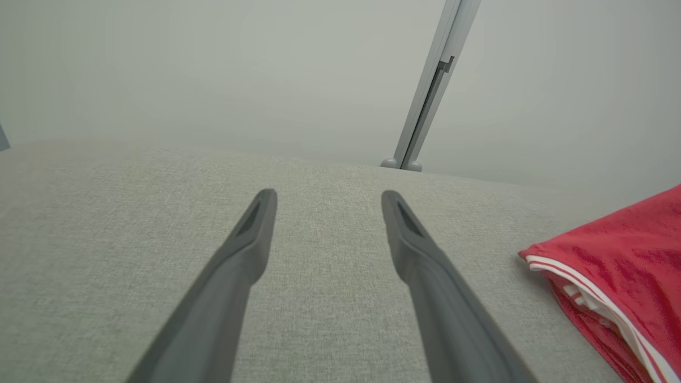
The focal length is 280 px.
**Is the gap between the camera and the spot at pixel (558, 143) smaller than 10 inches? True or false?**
false

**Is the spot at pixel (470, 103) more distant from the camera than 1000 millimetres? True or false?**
false

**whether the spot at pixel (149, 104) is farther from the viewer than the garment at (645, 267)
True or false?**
true

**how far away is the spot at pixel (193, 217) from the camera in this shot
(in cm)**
24.9 centimetres

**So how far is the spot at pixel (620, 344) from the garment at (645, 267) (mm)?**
71 millimetres

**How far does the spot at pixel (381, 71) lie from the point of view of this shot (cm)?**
59.2 centimetres

